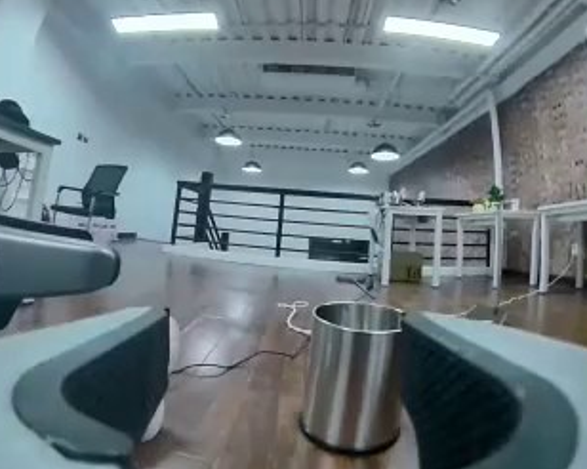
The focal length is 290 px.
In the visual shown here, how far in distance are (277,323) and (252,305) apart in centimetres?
32.2

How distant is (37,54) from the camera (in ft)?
6.59

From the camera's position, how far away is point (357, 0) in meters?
2.45

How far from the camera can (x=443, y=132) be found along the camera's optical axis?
194.79 inches

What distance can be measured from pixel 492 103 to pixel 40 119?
5.81 metres

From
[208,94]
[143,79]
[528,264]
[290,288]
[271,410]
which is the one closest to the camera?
[271,410]

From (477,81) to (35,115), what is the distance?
560.9 centimetres

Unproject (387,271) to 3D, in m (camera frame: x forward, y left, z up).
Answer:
(2.700, -0.885, -0.366)

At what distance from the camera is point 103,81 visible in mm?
3149

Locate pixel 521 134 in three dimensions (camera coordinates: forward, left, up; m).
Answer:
(2.989, -2.944, 1.134)

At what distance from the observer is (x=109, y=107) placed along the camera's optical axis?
11.190ft

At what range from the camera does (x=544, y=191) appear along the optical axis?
2.70 metres

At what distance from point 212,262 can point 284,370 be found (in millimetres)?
2540

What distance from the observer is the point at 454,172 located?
482.5cm

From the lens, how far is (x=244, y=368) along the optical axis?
948 millimetres

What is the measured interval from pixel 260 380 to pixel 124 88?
4542 millimetres

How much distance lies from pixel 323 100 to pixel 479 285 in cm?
408.2

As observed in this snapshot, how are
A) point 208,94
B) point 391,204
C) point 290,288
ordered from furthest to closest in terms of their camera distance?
1. point 208,94
2. point 391,204
3. point 290,288

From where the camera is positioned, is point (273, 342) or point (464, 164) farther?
point (464, 164)

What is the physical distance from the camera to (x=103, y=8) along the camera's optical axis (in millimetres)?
2444

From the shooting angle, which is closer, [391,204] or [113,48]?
[391,204]

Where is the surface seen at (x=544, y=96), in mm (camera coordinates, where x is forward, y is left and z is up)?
(2475, -2956, 1432)
